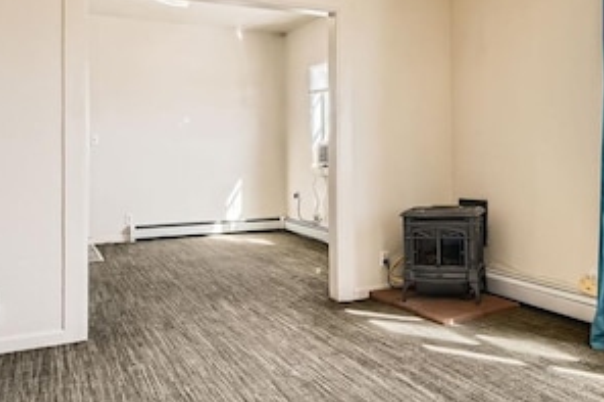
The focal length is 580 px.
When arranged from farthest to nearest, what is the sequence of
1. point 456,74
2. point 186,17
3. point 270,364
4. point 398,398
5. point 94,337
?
point 186,17 > point 456,74 > point 94,337 > point 270,364 > point 398,398

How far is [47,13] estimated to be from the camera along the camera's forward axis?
3.50 meters

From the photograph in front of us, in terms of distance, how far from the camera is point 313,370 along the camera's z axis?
10.1ft

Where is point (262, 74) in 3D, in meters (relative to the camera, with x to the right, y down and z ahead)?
(-0.47, -1.68, 7.74)

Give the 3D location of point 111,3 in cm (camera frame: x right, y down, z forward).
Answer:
(-195, -212, 642)

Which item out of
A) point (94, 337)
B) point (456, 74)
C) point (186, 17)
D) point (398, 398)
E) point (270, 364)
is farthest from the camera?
point (186, 17)

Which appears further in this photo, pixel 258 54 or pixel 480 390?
pixel 258 54

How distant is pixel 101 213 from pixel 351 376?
4998mm

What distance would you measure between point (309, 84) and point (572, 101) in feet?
13.8

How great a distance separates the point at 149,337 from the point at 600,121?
2955 millimetres

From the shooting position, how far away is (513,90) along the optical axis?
388 cm

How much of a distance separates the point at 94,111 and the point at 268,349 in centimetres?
464

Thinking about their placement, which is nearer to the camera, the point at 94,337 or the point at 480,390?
the point at 480,390

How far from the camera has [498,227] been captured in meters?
4.17

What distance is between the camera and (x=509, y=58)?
12.8ft

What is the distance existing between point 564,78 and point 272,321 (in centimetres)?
243

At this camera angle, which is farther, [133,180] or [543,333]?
[133,180]

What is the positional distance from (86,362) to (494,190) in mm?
2778

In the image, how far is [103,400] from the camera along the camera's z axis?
2890 mm

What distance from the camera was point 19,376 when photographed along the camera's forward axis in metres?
3.25

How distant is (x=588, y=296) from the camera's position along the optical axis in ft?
11.2

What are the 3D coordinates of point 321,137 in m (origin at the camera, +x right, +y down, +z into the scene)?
(0.27, -0.78, 7.05)

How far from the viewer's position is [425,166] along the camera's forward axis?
15.0 ft
